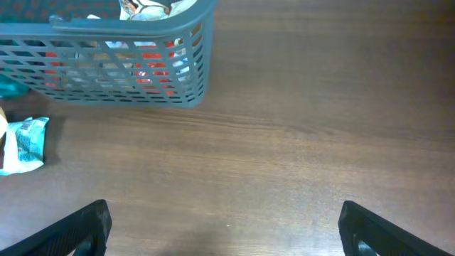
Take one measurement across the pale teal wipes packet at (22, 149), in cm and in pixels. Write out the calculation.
Real span ≈ 11.1 cm
Edges: (20, 172), (27, 118)
Span in the image = sqrt((27 - 20)^2 + (172 - 118)^2) = 54 px
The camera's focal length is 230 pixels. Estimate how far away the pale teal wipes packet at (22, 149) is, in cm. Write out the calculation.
Distance from the camera = focal length * real span / span in the image = 230 * 11.1 / 54 = 47.3 cm
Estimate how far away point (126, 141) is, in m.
0.491
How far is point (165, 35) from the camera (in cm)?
24.2
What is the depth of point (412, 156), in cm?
45.9
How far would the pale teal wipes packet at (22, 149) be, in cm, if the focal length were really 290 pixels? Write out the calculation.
Distance from the camera = focal length * real span / span in the image = 290 * 11.1 / 54 = 59.6 cm
